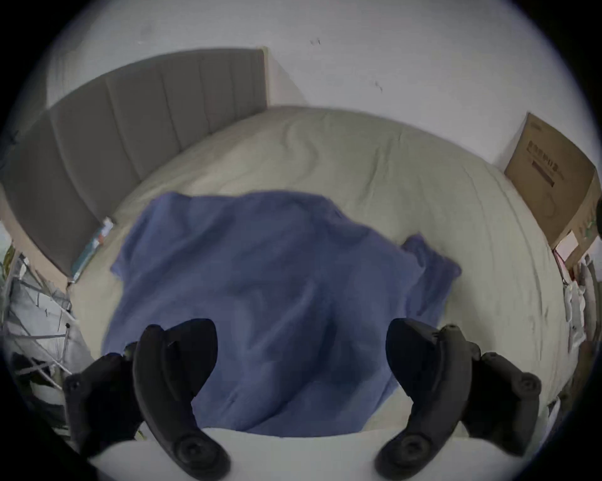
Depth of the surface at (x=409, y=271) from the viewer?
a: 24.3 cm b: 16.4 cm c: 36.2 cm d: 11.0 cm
b
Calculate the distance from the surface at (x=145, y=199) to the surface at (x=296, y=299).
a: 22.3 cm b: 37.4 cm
b
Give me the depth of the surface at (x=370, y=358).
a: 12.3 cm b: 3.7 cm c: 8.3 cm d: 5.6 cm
a
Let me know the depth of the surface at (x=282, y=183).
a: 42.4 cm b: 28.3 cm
b
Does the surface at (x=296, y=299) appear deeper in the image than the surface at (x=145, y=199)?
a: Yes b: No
b
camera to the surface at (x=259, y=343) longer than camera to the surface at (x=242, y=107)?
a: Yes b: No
b
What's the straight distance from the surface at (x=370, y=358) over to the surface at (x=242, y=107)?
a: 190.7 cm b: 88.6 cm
b
